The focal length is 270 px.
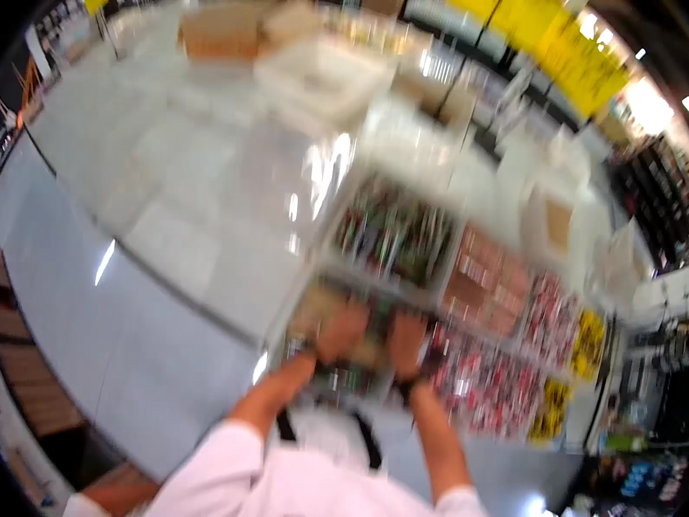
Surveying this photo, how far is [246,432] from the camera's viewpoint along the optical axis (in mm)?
263

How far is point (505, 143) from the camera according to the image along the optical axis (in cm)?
82.6

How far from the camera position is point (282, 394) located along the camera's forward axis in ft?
1.197

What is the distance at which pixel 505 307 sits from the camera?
0.643 m

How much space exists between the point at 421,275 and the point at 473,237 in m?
0.195

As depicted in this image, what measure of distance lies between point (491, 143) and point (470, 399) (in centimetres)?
91.6

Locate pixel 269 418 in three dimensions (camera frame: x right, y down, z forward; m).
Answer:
(-0.111, 0.227, 0.318)

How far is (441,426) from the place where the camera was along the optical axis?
362mm

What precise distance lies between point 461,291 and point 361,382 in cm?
35.2

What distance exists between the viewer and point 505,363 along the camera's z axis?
2.170 feet

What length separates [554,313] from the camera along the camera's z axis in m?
0.626

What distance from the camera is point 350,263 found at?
622mm

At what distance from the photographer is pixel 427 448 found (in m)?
0.353

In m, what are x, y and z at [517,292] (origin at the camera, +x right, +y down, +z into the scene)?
(0.507, 0.097, 0.652)

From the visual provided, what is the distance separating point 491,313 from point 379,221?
1.328ft

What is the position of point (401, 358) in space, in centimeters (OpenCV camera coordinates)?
(13.1, 23.0, 57.2)
